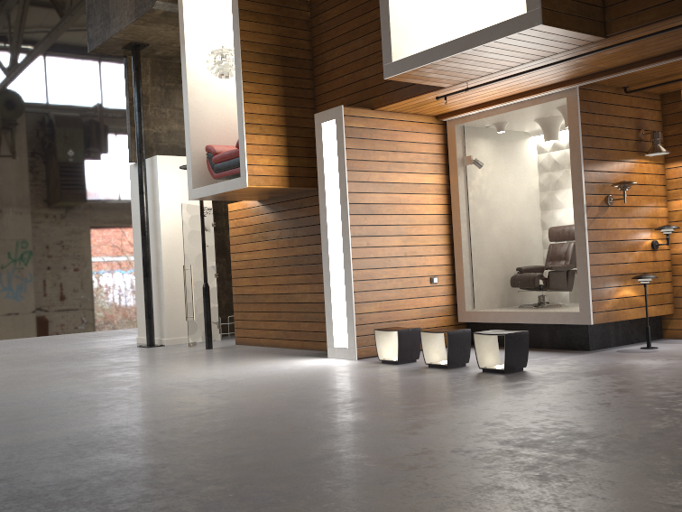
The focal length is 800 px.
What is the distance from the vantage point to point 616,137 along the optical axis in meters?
9.63

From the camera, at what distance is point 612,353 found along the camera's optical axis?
29.7 feet

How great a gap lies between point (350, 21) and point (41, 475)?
7446 mm

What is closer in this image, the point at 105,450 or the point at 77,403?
the point at 105,450

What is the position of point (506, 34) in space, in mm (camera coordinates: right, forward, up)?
(1460, 7174, 1955)

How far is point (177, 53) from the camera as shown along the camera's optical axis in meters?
14.0

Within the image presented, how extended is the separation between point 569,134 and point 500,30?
2456mm

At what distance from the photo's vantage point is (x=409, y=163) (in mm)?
10349

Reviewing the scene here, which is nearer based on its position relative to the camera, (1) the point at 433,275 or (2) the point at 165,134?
(1) the point at 433,275

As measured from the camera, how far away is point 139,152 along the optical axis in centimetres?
1327

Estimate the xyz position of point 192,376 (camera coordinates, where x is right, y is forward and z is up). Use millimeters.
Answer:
(-1657, 8833, -1339)

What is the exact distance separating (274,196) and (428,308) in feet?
9.38

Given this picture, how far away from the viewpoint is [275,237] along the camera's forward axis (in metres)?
11.8

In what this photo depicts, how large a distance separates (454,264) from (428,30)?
10.9 ft

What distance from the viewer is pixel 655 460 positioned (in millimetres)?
4211

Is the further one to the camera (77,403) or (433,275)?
(433,275)

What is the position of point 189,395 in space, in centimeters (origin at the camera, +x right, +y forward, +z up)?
(-140, 731, -129)

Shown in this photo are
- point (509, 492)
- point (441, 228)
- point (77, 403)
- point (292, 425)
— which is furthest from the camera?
point (441, 228)

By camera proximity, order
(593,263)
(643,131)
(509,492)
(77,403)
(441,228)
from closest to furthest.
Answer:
(509,492)
(77,403)
(593,263)
(643,131)
(441,228)

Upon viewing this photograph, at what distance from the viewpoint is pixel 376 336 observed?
364 inches

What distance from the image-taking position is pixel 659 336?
10.3 meters

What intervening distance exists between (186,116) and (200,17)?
1.47 meters

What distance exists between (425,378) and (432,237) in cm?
318
